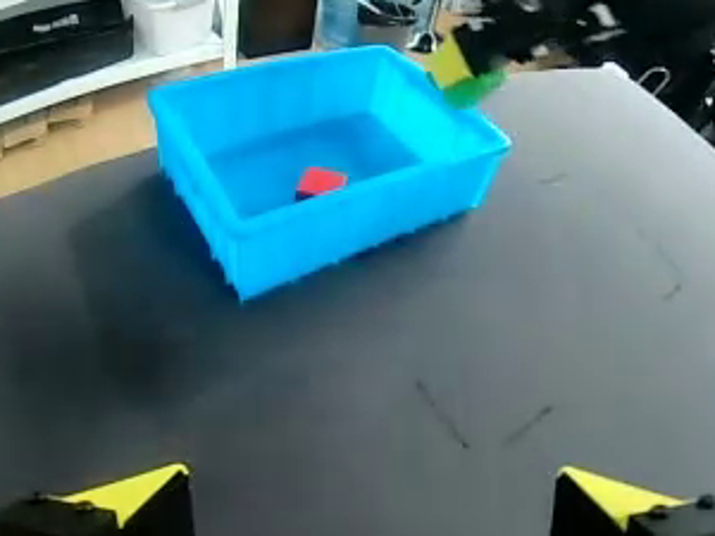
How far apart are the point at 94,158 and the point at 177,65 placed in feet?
1.560

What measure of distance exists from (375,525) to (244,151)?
0.304 meters

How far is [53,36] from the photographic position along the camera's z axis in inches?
53.06

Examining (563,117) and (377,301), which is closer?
(377,301)

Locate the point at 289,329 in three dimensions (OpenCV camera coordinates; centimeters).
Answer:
(-4.2, 3.8, 30.7)

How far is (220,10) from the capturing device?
163.8cm

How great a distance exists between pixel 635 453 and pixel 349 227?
0.244 metres

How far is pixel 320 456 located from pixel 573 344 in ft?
0.646

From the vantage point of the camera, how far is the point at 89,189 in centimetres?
36.3

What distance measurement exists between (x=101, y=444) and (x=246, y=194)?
21.0 centimetres

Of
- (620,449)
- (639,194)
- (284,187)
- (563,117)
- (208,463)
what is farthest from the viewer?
(563,117)

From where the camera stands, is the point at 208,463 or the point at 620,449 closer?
the point at 208,463

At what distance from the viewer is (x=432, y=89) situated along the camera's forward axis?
1.319ft

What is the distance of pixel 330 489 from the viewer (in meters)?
0.244

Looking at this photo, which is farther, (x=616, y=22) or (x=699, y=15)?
(x=616, y=22)

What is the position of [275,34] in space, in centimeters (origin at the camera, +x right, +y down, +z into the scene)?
(-34.7, -98.2, 192.9)

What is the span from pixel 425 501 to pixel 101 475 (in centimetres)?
17.6

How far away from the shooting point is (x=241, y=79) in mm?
371

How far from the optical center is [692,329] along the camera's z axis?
365 mm

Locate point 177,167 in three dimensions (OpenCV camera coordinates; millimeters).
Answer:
(-127, -71, 334)

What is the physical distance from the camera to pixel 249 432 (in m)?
0.260

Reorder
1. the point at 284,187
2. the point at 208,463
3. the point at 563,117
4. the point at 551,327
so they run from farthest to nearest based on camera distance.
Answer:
1. the point at 563,117
2. the point at 284,187
3. the point at 551,327
4. the point at 208,463

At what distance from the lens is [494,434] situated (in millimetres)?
278
